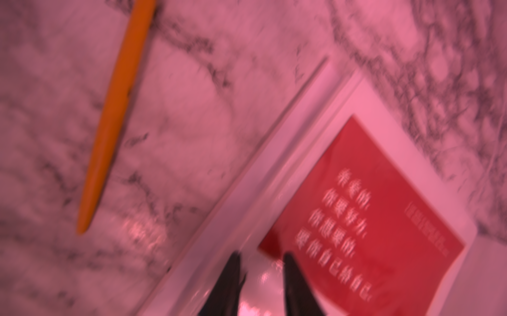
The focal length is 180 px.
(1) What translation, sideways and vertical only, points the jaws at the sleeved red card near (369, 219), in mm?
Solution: 70 to the right, 7 up
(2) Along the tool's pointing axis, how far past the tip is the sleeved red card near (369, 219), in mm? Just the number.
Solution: 23
